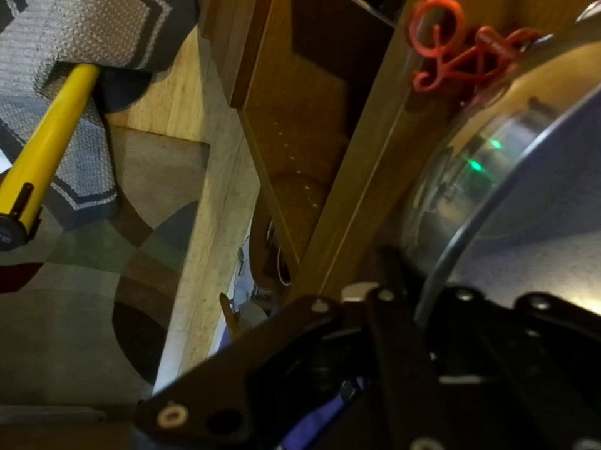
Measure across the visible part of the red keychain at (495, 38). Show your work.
Physical size ≈ 5.2 cm
Endpoints: (412, 47), (542, 34)
Size in pixels = √((542 − 412)² + (47 − 34)²) = 131 px
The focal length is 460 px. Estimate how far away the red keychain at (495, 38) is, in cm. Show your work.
Depth = focal length × physical size / size in pixels = 460 × 5.2 / 131 = 18.3 cm
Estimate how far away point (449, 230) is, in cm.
12.0
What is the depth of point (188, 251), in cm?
198.9
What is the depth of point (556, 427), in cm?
7.2
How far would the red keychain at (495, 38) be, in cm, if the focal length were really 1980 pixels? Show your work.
Depth = focal length × physical size / size in pixels = 1980 × 5.2 / 131 = 78.6 cm
